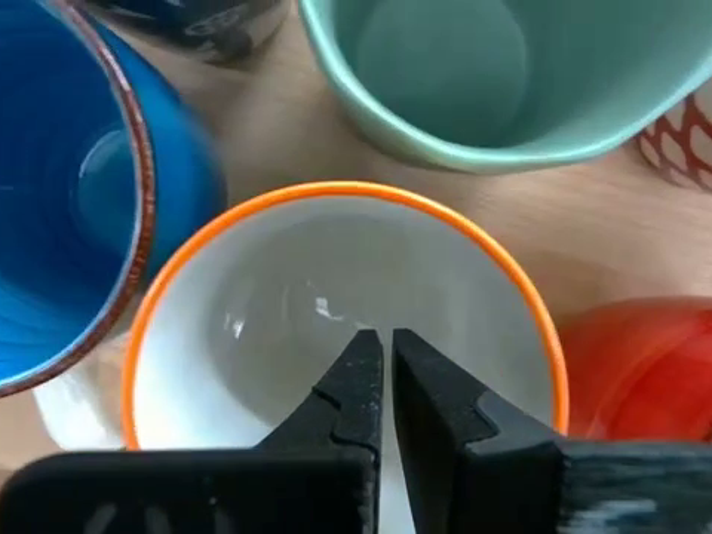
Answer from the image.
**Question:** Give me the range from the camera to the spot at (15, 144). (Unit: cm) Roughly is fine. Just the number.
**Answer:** 15

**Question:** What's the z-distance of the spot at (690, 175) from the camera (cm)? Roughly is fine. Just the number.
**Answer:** 16

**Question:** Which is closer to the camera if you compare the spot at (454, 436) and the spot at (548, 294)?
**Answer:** spot at (454, 436)

